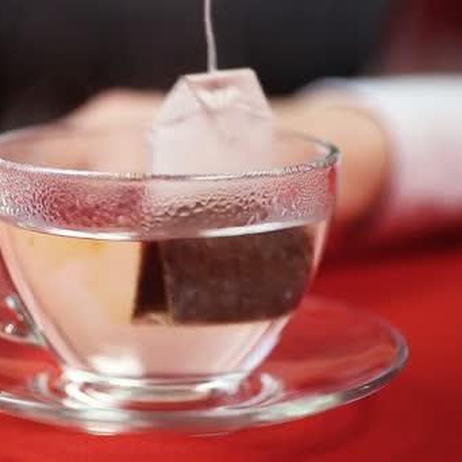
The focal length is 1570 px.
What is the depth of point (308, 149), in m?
0.464
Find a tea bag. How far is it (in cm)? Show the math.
Location: (237, 261)
Edge pixels: (212, 72), (226, 320)
Apparent size = sqrt((226 - 212)^2 + (320 - 72)^2) = 248 px
True size ≈ 6.9 cm
Distance from the camera = focal length * true size / apparent size = 1570 * 6.9 / 248 = 43.7 cm
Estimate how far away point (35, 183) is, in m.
0.421
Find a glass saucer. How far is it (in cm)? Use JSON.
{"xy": [266, 396], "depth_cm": 42.4}
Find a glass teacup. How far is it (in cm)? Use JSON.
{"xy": [133, 258], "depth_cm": 41.9}
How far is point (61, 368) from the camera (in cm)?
45.5
